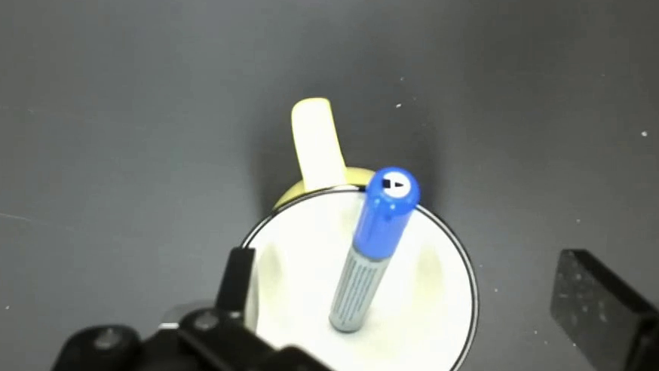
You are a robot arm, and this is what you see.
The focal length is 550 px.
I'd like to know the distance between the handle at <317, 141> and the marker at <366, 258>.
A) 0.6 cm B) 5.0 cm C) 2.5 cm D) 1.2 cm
B

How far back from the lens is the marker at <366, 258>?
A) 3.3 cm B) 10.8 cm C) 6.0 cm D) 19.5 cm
D

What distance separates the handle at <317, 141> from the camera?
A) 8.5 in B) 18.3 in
A

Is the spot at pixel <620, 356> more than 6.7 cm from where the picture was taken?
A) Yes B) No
A

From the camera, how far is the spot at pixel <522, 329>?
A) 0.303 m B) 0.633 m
A

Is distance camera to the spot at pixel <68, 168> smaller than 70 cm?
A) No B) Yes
B

